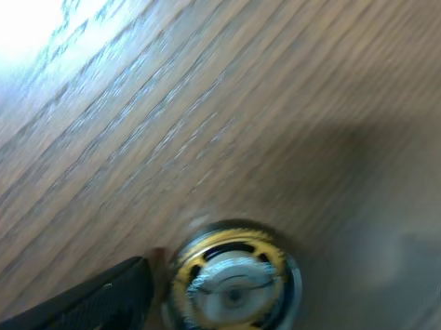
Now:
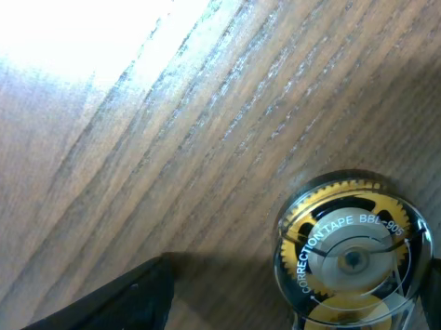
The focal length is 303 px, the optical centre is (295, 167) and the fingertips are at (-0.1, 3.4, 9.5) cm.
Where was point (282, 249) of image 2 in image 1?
[173, 289]
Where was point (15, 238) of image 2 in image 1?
out of view
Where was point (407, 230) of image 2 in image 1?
[280, 268]
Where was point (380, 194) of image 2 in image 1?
[260, 240]
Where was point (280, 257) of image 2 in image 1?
[172, 296]
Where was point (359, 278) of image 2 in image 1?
[240, 311]
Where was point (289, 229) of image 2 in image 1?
[179, 271]
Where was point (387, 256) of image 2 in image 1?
[264, 291]
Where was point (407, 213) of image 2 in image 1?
[282, 255]
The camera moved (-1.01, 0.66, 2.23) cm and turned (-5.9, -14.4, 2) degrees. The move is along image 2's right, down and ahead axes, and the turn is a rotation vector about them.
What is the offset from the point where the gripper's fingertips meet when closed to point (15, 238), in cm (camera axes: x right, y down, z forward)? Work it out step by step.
Same point in image 1: out of view, so can't triangulate
Depth by eye ≈ 9.2 cm
Right of the camera = (x - centre x) · depth / focal length = (15 - 295) · 9.2 / 303 = -8.5 cm
Down from the camera = (y - centre y) · depth / focal length = (238 - 167) · 9.2 / 303 = 2.2 cm
Offset = (right, down, depth) - fingertips = (-8.5, 2.2, 9.2) - (-0.1, 3.4, 9.5) = (-8.4, -1.2, -0.3) cm
Would closing now pinch that exact spot? no
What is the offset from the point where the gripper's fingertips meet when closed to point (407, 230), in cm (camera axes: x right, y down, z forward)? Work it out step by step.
Same point in image 1: (280, 268)
Lens distortion: small
With the camera's turn undone = (280, 268) rotated by (5.9, 14.4, -2) degrees = (359, 235)
Shift in x = 359 - 407 = -48 px
Pixels from centre = 359 - 295 = 64 px
Depth = (focal length · move right - pixels from centre · move ahead) / shift = (303 · (-1.01) - 64 · 2.23) / (-48) = (-306.03 - 142.72) / (-48) = -448.75 / (-48) = 9.3 cm
Right of the camera = (x - centre x) · depth / focal length = (407 - 295) · 9.3 / 303 = 3.4 cm
Down from the camera = (y - centre y) · depth / focal length = (230 - 167) · 9.3 / 303 = 1.9 cm
Offset = (right, down, depth) - fingertips = (3.4, 1.9, 9.3) - (-0.1, 3.4, 9.5) = (3.5, -1.5, -0.2) cm
Would closing now pinch that exact spot? maybe
